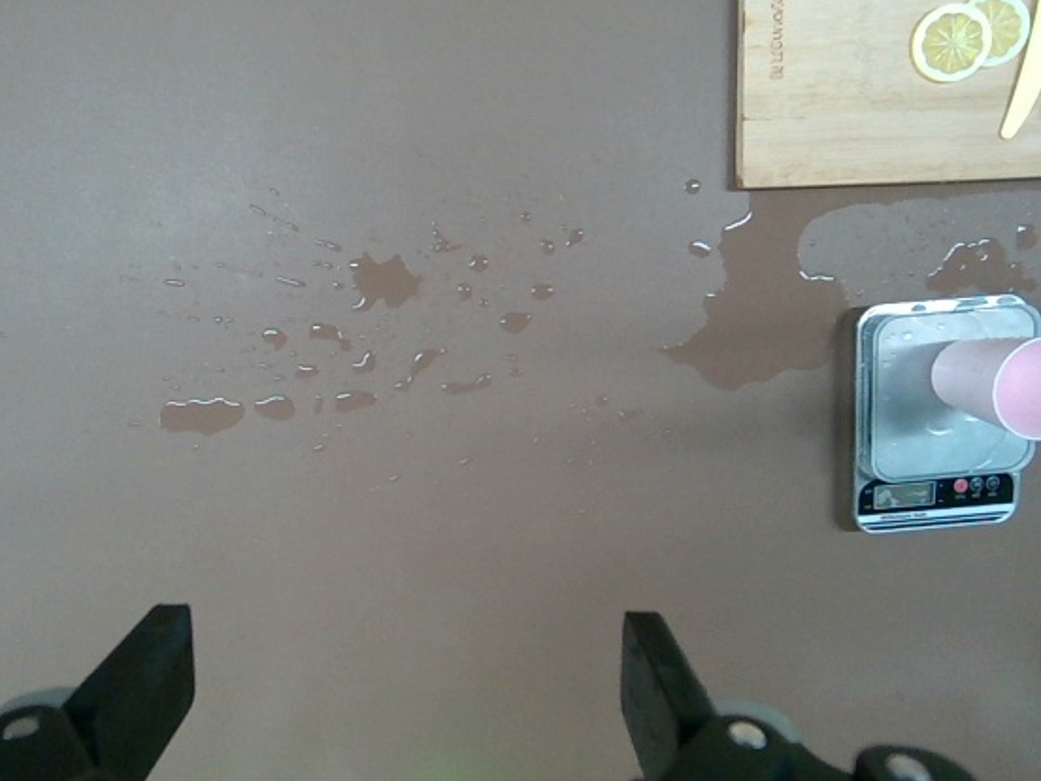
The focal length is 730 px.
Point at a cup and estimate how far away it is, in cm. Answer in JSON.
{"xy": [991, 378], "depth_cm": 52.2}
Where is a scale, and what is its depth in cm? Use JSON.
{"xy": [936, 466], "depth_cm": 61.7}
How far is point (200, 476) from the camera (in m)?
0.64
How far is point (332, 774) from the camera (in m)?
0.69
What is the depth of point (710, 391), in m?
0.64
